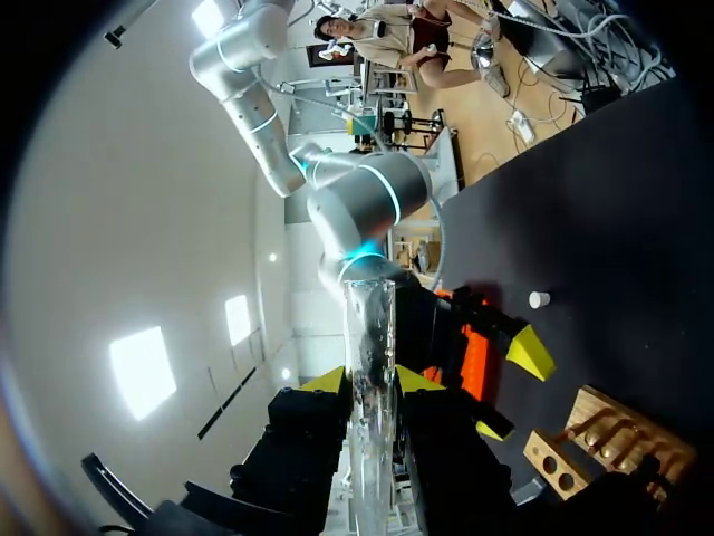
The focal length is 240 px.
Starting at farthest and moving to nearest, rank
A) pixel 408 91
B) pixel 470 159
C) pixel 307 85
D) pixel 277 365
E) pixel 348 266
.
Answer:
pixel 307 85 > pixel 277 365 > pixel 408 91 > pixel 470 159 > pixel 348 266

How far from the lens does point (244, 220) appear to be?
3.207 m

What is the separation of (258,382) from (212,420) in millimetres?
1425

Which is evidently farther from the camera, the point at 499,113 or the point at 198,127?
the point at 198,127

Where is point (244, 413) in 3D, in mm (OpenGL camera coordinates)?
(-1698, -1836, -2547)

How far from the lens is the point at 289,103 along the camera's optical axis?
472.1 centimetres

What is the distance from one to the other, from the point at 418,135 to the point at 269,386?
4.672 meters

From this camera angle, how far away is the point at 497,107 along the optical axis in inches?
44.67

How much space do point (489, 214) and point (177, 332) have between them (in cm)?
238.6

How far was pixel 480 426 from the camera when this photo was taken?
0.185m

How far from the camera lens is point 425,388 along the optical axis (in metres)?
0.093

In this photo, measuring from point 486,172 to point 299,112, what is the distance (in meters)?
5.478

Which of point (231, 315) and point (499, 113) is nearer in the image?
point (499, 113)

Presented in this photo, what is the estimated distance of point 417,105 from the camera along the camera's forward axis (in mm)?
2704

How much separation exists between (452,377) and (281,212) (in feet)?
17.144

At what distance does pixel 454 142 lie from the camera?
6.168 feet

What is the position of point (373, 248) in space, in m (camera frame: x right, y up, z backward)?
(0.006, 0.046, -0.346)

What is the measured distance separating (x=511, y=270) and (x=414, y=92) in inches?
137.54

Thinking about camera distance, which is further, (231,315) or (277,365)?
(277,365)

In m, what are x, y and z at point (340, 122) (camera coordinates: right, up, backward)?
(-0.681, 3.830, -4.820)

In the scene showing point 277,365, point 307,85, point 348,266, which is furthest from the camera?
point 307,85

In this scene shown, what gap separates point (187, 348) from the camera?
171.2 cm

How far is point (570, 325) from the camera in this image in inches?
8.14
